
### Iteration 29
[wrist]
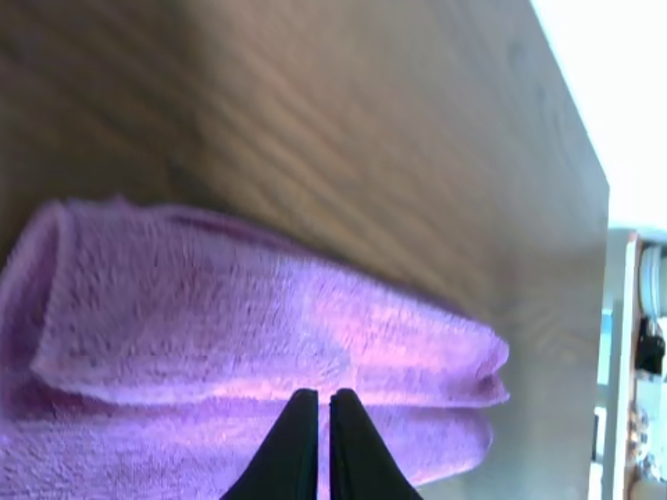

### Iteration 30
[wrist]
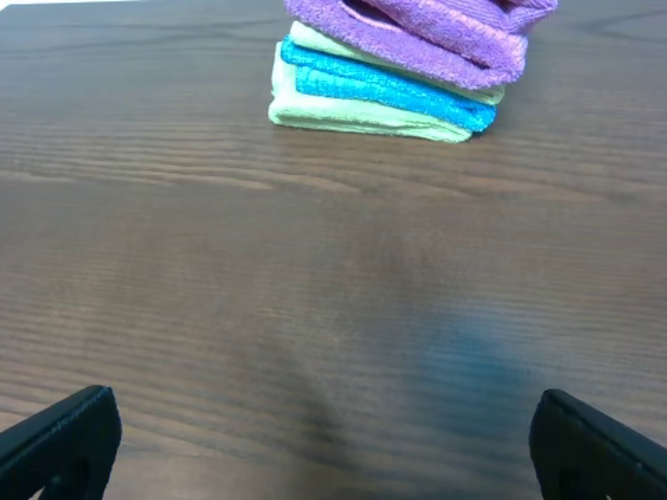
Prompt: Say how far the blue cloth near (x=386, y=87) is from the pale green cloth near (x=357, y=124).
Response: ~4 cm.

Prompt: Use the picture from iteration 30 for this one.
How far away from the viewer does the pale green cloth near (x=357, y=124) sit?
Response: ~35 cm.

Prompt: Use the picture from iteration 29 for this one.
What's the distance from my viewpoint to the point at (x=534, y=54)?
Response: ~48 cm.

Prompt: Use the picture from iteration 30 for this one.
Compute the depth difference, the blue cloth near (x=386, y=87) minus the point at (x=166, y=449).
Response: ~11 cm.

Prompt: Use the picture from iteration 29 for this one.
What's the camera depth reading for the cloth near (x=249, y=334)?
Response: ~16 cm.

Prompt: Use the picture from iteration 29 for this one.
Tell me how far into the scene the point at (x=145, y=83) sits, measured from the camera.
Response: ~15 cm.

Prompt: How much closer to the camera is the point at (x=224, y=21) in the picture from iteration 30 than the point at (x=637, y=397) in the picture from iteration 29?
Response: 55 cm.

